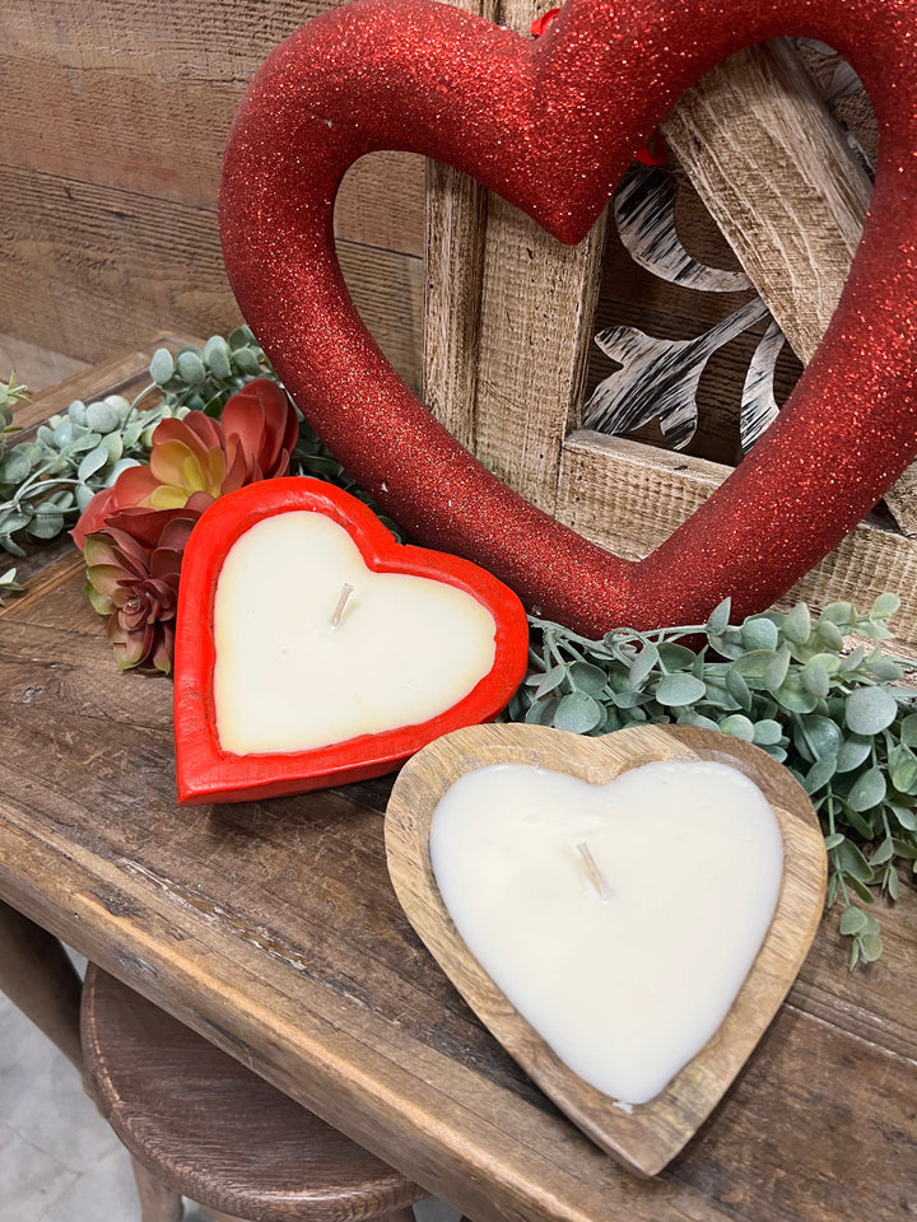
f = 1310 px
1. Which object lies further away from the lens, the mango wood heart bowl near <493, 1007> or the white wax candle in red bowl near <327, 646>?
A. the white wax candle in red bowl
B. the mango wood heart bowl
A
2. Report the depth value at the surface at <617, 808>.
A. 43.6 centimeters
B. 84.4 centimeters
A
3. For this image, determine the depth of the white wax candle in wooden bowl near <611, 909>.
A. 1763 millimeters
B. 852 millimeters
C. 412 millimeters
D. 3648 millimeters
C
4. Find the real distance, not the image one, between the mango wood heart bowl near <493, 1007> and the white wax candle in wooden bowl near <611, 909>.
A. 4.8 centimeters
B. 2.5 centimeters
A
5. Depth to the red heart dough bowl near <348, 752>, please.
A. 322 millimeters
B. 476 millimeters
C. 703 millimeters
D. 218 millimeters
B
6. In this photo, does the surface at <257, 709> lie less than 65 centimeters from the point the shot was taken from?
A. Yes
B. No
A
